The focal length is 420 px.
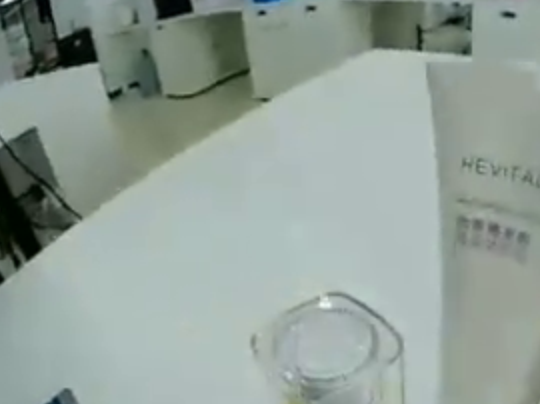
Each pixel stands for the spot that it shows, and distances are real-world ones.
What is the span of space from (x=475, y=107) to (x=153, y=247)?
35.0 cm

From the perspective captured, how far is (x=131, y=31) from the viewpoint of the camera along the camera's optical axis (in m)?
3.82

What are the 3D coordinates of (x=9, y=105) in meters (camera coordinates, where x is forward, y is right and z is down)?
(1.624, -1.199, -0.460)

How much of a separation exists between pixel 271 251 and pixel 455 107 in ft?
0.89

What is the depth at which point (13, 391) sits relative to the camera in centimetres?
27.1

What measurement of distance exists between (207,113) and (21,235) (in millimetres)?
2660

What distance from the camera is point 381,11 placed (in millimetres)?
2689

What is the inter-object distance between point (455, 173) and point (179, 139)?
2.84 meters

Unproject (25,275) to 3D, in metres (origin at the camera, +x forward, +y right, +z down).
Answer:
(0.408, -0.275, 0.071)

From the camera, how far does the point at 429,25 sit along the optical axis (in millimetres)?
3803

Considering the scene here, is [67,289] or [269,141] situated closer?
[67,289]

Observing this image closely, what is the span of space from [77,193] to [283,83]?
1.63 m

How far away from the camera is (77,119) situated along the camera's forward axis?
180.7cm

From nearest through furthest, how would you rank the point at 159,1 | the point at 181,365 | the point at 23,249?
the point at 181,365 < the point at 23,249 < the point at 159,1

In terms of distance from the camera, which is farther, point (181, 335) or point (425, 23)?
point (425, 23)

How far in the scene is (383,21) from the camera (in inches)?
108.13

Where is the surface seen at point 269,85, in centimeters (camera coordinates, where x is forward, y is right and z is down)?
(299.2, -2.6, -84.5)

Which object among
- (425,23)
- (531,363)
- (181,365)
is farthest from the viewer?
(425,23)

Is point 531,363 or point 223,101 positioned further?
point 223,101

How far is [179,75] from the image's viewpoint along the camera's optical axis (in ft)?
11.78

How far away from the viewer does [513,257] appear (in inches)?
3.91

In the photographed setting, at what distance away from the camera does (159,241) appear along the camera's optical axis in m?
0.40

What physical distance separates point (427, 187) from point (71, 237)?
0.39 metres
